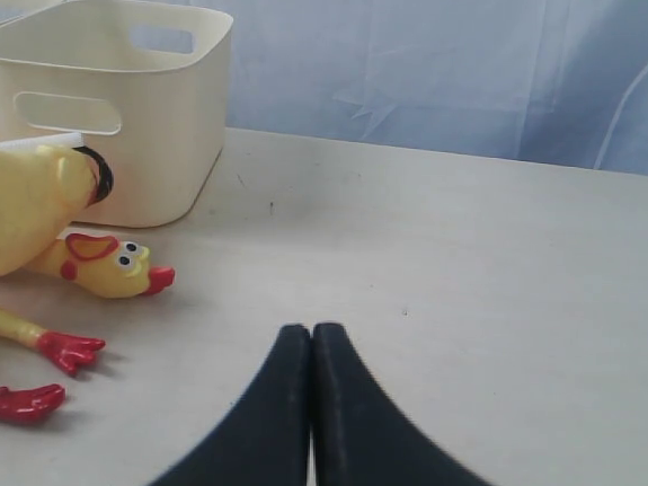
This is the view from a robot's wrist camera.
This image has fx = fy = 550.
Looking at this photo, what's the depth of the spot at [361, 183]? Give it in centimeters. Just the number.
59.4
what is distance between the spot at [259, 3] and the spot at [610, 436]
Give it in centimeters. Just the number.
63.8
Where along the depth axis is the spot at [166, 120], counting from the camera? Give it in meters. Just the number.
0.432
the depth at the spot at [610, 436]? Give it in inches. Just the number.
13.7
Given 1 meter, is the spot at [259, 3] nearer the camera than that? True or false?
true
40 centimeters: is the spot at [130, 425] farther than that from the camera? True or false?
false
